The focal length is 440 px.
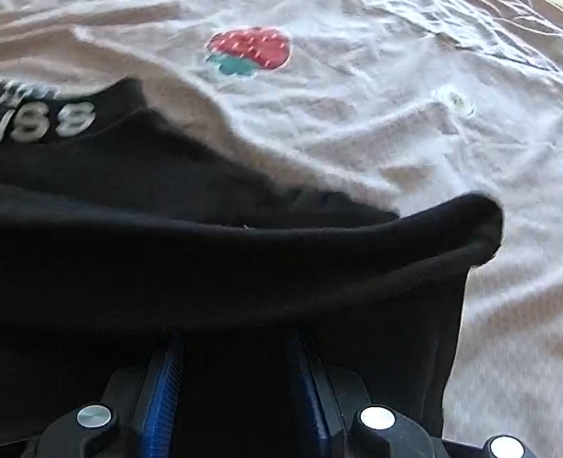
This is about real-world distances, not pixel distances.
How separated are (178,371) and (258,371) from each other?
0.098 ft

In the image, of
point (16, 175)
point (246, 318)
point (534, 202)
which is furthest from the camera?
point (534, 202)

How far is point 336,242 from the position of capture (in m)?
0.112

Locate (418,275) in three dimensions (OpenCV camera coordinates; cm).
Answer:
(3.6, 1.2, 11.0)

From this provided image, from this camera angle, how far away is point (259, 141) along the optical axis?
0.216 meters

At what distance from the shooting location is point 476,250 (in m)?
0.112

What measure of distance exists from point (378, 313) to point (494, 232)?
4.0 centimetres

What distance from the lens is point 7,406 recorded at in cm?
10.8

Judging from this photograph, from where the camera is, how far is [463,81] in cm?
30.0

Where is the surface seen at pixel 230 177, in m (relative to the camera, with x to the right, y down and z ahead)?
(-0.022, -0.023, 0.192)

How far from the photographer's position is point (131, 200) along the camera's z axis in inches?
6.84

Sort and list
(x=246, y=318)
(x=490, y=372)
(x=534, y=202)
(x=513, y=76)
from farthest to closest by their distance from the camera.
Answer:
(x=513, y=76) → (x=534, y=202) → (x=490, y=372) → (x=246, y=318)

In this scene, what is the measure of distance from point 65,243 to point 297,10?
30.8 cm

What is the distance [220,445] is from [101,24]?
0.306m

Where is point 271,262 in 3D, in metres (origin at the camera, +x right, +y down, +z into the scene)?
(-0.003, 0.009, 0.113)

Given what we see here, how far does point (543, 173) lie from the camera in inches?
9.50

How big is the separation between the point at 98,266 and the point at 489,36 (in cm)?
41.3

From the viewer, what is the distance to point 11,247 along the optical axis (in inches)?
4.64

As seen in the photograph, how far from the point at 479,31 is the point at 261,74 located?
250mm

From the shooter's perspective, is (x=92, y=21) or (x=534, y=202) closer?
(x=534, y=202)

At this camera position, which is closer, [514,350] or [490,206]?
[490,206]

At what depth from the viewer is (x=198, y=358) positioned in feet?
0.398

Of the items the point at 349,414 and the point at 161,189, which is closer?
the point at 349,414
